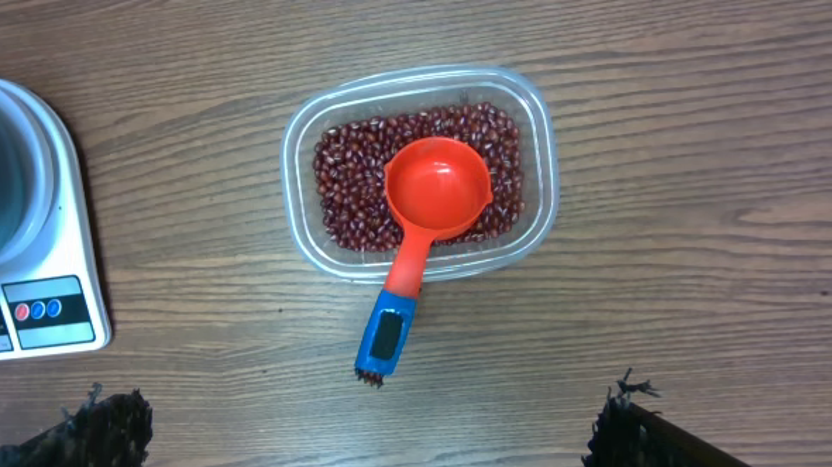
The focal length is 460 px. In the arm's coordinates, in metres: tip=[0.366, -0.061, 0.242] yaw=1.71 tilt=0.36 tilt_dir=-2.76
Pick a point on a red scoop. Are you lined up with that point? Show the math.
Red scoop: pixel (433, 191)
Going straight down, the gripper lands at: (405, 290)
Gap right in the image ≈ 0.016 m
Gap up in the image ≈ 0.057 m
Image right, in the arm's axes = (cos(yaw), sin(yaw)) = (cos(1.71), sin(1.71)) = (-0.139, 0.990)
Image up, in the arm's axes = (-sin(yaw), cos(yaw)) = (-0.990, -0.139)
Move = gap right * image right + gap up * image up = 0.016 * (-0.139, 0.990) + 0.057 * (-0.990, -0.139) = (-0.059, 0.008) m
Target = tip + move = (0.366, -0.061) + (-0.059, 0.008) = (0.307, -0.053) m
Length of the move = sqrt((-0.059)^2 + 0.008^2) = 0.060 m
Lined up (within 0.02 m)? 0.060 >= 0.02, so no
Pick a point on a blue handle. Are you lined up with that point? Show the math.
Blue handle: pixel (391, 332)
Going straight down, the gripper lands at: (405, 290)
Gap right in the image ≈ -0.007 m
Gap up in the image ≈ -0.022 m
Image right, in the arm's axes = (cos(yaw), sin(yaw)) = (cos(1.71), sin(1.71)) = (-0.139, 0.990)
Image up, in the arm's axes = (-sin(yaw), cos(yaw)) = (-0.990, -0.139)
Move = gap right * image right + gap up * image up = -0.007 * (-0.139, 0.990) + (-0.022) * (-0.990, -0.139) = (0.023, -0.004) m
Target = tip + move = (0.366, -0.061) + (0.023, -0.004) = (0.389, -0.065) m
Length of the move = sqrt(0.023^2 + (-0.004)^2) = 0.023 m
Lined up (within 0.02 m)? 0.023 >= 0.02, so no
